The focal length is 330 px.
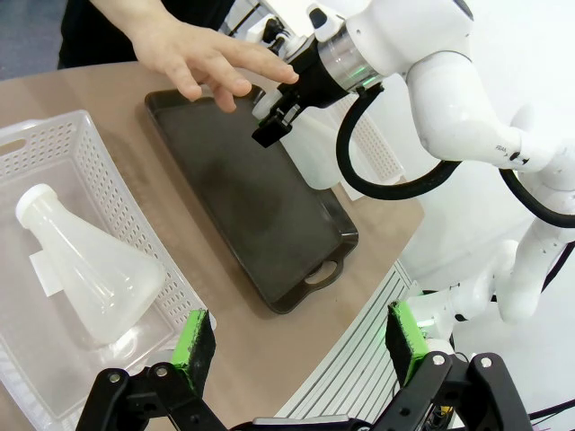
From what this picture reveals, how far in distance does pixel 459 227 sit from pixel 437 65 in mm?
1202

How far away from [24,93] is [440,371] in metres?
0.531

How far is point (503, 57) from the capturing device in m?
0.914

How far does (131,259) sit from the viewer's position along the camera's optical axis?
11.05 inches

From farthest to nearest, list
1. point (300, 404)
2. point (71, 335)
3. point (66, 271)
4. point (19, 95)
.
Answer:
point (300, 404) → point (19, 95) → point (71, 335) → point (66, 271)

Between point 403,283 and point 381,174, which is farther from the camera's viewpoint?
point 403,283

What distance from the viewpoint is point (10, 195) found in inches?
10.93

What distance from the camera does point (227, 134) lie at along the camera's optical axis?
0.553m

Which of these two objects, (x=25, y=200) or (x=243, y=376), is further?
(x=243, y=376)

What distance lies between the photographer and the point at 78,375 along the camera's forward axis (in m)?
0.259

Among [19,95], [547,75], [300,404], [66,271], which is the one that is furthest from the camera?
[547,75]

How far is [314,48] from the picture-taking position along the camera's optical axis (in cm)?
35.2

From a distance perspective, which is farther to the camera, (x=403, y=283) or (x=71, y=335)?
(x=403, y=283)

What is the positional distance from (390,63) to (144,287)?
341 mm

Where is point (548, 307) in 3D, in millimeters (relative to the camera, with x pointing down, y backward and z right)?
(414, -1140, 1232)

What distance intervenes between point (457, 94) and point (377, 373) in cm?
68.4

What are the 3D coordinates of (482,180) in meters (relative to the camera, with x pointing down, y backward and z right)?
(-0.162, -1.183, 0.811)

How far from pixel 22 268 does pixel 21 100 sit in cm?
24.2

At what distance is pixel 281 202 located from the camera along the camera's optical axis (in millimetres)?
569

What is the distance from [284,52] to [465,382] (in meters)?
0.395

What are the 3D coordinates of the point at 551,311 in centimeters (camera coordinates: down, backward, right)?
(43.2, -113.1, 124.8)

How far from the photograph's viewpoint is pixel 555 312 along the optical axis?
1118mm

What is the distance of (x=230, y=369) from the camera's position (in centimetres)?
37.5
